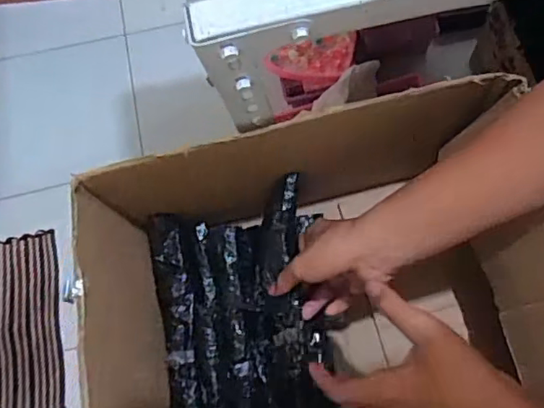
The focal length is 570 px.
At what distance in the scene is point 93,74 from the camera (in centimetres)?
164.2

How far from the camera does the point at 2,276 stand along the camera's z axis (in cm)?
148.0

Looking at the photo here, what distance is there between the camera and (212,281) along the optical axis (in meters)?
0.655

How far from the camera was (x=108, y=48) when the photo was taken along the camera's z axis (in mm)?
1633

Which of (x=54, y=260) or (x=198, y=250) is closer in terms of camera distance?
(x=198, y=250)

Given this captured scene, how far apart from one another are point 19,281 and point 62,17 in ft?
2.307

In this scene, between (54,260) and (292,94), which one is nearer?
(292,94)

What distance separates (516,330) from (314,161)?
259 mm

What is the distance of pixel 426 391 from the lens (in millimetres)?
415

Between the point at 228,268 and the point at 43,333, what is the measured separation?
3.180 feet

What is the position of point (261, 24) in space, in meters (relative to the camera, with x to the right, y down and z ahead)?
(-0.005, -0.119, 0.368)

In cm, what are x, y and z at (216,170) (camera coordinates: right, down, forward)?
(-4.7, -3.5, 54.3)

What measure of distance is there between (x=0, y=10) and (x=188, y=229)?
1.251 metres

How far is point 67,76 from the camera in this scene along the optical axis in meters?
1.622

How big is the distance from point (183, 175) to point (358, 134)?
6.55 inches

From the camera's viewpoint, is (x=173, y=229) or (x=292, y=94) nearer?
(x=173, y=229)

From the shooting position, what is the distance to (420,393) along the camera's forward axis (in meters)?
0.418

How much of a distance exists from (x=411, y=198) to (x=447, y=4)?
0.155m

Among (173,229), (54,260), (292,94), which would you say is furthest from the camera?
(54,260)

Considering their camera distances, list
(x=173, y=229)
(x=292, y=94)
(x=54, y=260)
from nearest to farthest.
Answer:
(x=173, y=229) < (x=292, y=94) < (x=54, y=260)

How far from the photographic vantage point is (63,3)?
1618mm

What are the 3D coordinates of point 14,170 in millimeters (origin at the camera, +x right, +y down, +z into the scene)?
(-637, -100, 1571)

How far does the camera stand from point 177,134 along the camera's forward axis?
4.642 ft
